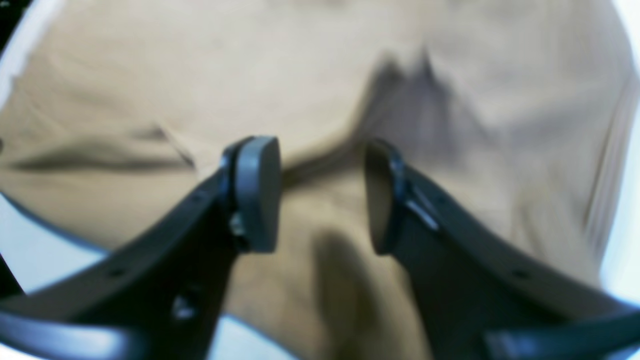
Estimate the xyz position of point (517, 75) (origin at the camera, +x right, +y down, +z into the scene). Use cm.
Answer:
(11.3, -6.0, 15.7)

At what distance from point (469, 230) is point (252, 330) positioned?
15.0cm

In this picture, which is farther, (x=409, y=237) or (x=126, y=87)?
(x=126, y=87)

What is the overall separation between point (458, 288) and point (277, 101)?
179 millimetres

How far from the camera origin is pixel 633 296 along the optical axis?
11.6 cm

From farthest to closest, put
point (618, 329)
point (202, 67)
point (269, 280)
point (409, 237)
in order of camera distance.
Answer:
1. point (202, 67)
2. point (269, 280)
3. point (409, 237)
4. point (618, 329)

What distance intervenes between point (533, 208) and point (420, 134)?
6.9 cm

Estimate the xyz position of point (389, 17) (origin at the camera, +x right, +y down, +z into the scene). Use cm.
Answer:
(5.0, -11.7, 19.6)

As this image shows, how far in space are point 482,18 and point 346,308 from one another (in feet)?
0.65

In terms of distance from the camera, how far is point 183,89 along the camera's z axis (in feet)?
0.81

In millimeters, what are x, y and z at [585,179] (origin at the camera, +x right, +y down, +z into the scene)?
(131, 0, 134)

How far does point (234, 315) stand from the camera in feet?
0.57

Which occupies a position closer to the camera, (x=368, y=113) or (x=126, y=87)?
(x=368, y=113)

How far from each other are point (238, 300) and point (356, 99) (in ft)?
0.50

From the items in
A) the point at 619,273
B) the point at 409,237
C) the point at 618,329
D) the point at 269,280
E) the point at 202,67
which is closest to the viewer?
the point at 618,329

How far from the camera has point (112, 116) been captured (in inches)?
10.46

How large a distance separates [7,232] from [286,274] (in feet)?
1.03

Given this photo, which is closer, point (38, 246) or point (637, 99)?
point (637, 99)

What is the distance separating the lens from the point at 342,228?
0.545 feet

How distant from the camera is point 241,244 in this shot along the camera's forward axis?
0.309 feet

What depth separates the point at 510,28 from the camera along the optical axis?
16.6cm

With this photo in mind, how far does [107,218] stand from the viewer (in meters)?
0.23

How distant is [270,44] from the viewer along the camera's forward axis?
0.23 metres
